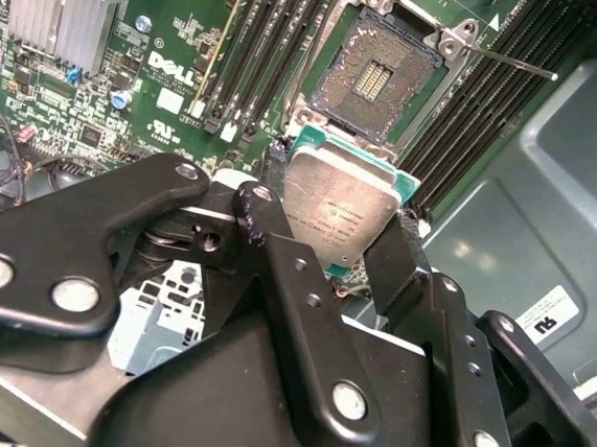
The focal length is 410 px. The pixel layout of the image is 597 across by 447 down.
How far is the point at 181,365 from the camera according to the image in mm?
63

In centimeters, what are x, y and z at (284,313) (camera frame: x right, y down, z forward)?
(-0.2, 1.6, 7.3)

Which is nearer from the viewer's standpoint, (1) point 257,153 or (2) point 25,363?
(2) point 25,363

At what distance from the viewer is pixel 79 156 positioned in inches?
10.29

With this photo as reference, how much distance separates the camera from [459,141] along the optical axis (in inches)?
9.59

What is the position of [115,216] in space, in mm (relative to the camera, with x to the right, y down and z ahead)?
(-35, -1, 80)

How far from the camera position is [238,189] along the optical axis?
4.53 inches

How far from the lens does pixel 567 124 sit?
0.709 ft

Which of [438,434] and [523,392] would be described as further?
[523,392]

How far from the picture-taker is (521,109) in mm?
230

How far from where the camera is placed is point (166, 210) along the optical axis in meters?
0.10

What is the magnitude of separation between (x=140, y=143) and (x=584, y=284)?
244mm

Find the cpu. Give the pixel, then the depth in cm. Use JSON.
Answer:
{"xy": [341, 207], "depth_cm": 14.6}

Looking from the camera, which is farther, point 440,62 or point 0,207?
point 0,207

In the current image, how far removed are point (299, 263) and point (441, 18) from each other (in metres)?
0.18

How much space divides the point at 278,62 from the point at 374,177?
0.11m

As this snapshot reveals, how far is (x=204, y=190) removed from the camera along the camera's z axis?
0.348 feet

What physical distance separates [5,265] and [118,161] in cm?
22.1
